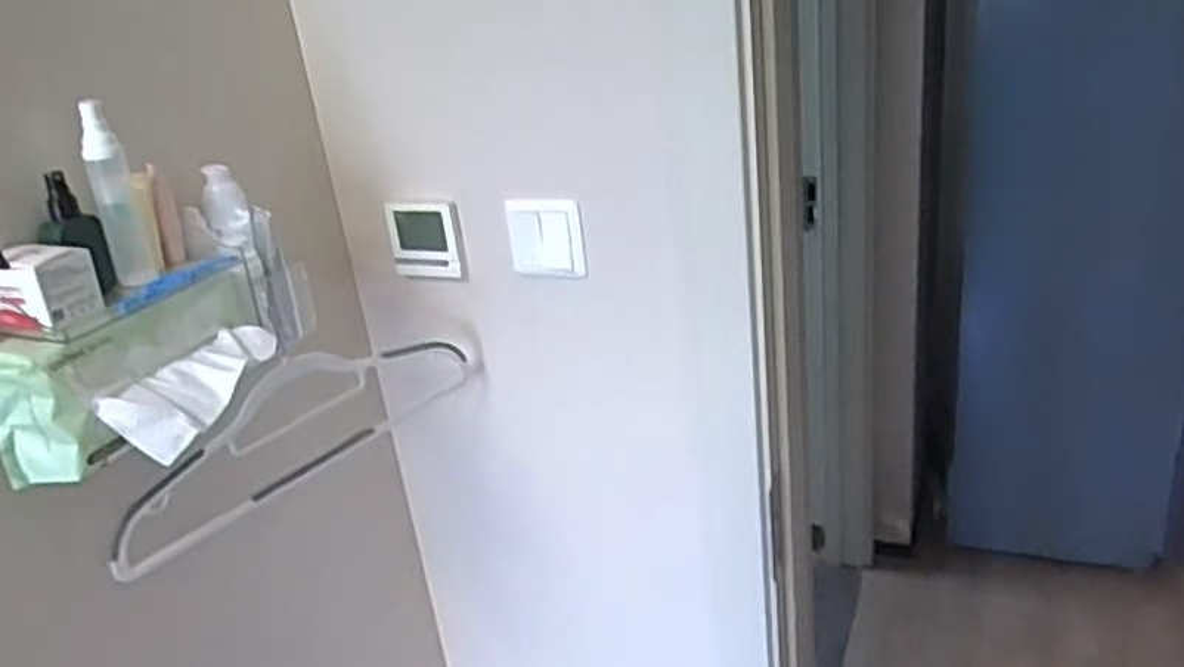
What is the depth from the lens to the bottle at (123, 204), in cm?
76.4
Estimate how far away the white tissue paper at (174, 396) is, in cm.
76.0
